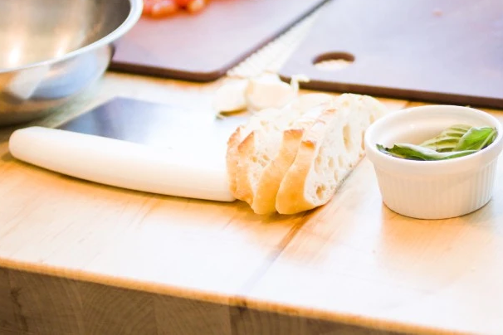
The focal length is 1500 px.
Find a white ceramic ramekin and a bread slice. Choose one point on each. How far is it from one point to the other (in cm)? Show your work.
White ceramic ramekin: pixel (432, 177), depth: about 95.9 cm
Bread slice: pixel (327, 153), depth: about 100.7 cm
Difference in the image plane: about 6.8 cm
Depth difference = 100.7 - 95.9 = 4.8 cm
Total distance = sqrt(difference in the image plane^2 + depth difference^2) = sqrt(6.8^2 + 4.8^2) = 8.3 cm
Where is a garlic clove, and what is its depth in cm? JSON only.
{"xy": [269, 93], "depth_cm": 111.8}
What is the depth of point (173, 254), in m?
0.97
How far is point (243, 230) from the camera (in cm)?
98.5
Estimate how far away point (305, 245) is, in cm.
96.5
